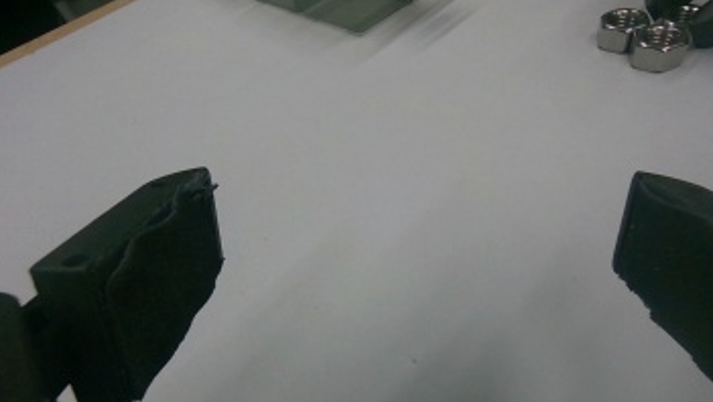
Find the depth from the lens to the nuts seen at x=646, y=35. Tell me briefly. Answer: The depth of the nuts seen at x=646, y=35 is 19.5 centimeters.
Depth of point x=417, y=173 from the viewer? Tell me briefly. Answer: Point x=417, y=173 sits 18.3 centimeters from the camera.
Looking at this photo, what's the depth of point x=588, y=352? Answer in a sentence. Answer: Seen from the camera, point x=588, y=352 lies at a depth of 12.0 centimeters.
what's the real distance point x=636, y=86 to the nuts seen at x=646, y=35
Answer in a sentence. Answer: As the crow flies, point x=636, y=86 to the nuts seen at x=646, y=35 is 2.7 centimeters.
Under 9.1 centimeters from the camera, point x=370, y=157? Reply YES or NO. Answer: NO
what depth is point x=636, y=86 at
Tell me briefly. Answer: From the lens, point x=636, y=86 is about 19.0 centimeters away.
